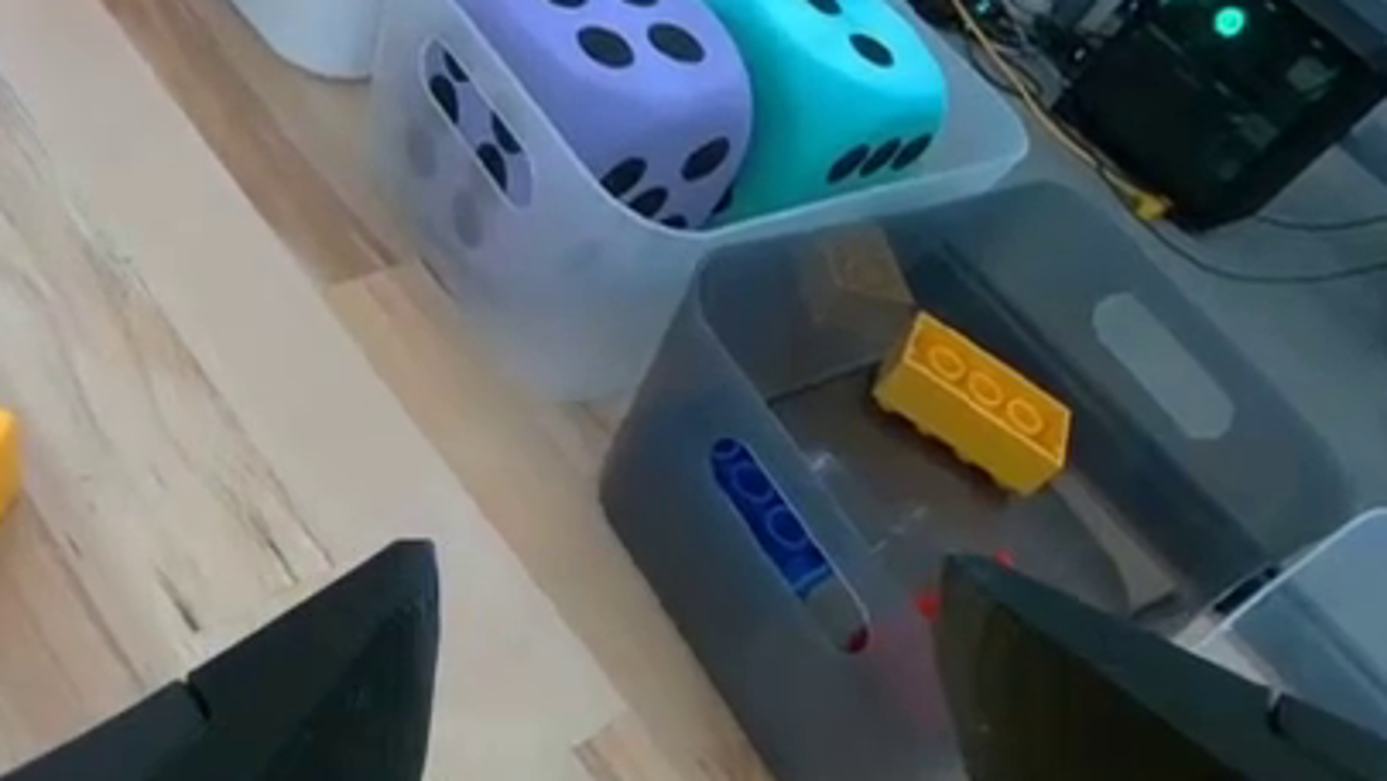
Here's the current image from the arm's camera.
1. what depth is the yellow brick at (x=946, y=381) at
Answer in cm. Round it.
37
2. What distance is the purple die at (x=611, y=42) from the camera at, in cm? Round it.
31
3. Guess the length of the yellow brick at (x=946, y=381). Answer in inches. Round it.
3
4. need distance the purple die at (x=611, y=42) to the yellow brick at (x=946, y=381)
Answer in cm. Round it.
16
